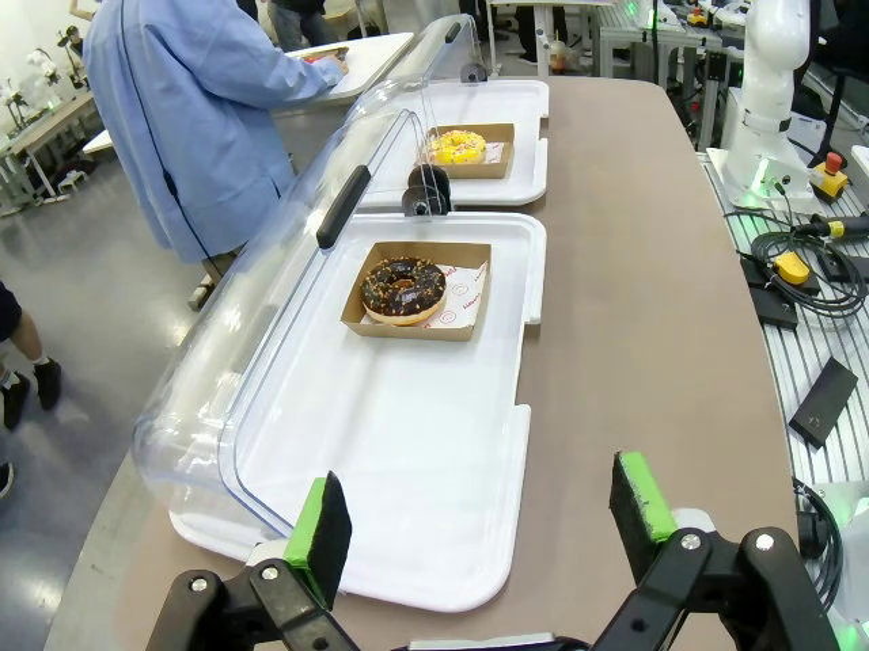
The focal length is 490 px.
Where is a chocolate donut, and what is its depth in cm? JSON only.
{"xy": [403, 286], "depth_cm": 52.8}
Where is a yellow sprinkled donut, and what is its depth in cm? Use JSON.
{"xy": [456, 145], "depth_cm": 72.8}
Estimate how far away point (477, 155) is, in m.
0.71
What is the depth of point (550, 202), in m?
0.65
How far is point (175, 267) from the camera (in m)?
2.23
